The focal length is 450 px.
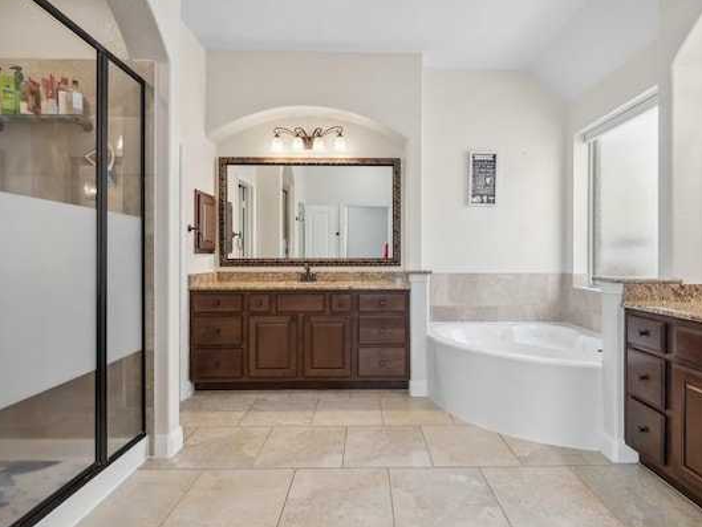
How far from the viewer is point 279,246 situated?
13.7 feet

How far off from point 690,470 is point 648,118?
250 cm

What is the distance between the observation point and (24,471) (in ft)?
5.69

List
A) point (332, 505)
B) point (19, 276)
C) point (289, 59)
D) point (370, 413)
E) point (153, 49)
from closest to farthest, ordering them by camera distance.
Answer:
point (19, 276), point (332, 505), point (153, 49), point (370, 413), point (289, 59)

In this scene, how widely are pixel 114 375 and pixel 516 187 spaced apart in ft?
11.6

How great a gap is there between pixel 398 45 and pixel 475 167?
49.6 inches

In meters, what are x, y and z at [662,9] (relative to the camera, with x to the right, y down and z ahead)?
(1.78, -1.45, 2.49)

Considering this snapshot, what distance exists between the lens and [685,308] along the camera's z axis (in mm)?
2044

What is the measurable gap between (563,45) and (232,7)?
8.32ft

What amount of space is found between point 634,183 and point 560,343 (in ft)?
4.69

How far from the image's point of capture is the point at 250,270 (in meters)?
4.19

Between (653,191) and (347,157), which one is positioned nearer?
(653,191)

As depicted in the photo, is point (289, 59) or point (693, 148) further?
point (289, 59)

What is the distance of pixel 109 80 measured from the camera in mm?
2184

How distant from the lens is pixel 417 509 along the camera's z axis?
1.92 metres

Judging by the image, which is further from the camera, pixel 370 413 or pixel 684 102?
pixel 370 413

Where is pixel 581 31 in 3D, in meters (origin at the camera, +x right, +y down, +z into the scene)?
(1.70, -1.70, 3.22)

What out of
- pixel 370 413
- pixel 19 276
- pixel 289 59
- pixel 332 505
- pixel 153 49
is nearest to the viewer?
pixel 19 276

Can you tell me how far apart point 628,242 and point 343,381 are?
2559 millimetres

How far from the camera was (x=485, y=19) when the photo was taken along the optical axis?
328 centimetres

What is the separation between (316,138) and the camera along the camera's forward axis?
13.5 ft

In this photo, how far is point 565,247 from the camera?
4070mm

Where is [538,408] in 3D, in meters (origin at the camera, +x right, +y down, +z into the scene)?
(1.14, 0.88, 2.65)
